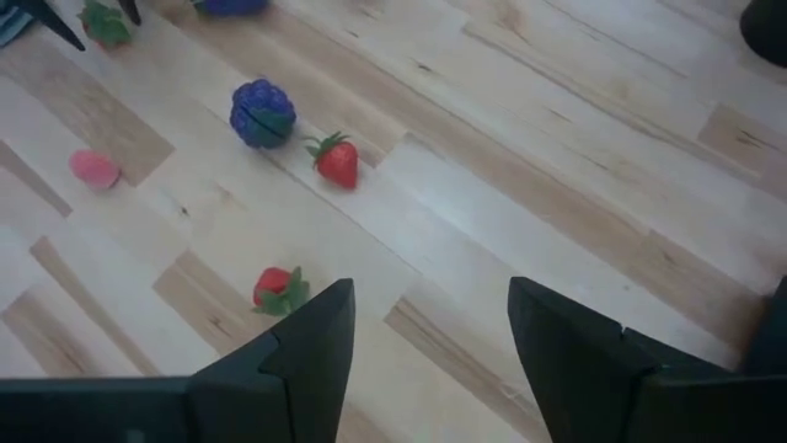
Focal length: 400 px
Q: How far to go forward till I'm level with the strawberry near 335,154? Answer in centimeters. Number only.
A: 20.1
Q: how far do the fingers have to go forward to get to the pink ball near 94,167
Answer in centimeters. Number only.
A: 21.1
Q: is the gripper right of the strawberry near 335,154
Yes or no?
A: yes
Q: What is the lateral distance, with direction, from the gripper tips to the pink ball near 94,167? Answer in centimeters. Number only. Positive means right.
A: -24.8
